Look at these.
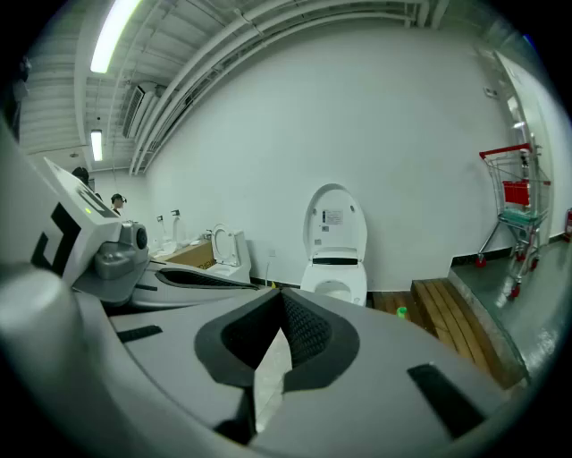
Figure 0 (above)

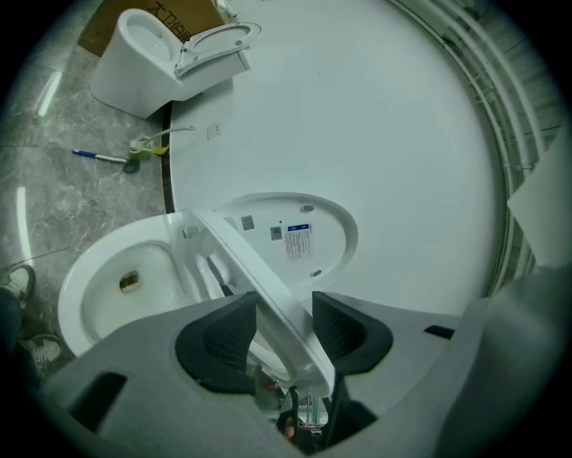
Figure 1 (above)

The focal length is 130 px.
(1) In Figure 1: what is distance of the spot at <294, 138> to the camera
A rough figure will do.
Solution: The depth of the spot at <294, 138> is 21 inches.
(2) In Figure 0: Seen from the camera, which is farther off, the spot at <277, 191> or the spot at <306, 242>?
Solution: Of the spot at <277, 191> and the spot at <306, 242>, the one sitting further away is the spot at <277, 191>.
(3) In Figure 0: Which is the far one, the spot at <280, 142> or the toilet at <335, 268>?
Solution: Between the toilet at <335, 268> and the spot at <280, 142>, the one that lies farther from the camera is the spot at <280, 142>.
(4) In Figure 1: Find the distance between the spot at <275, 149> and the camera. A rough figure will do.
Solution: From the lens, the spot at <275, 149> is about 22 inches away.
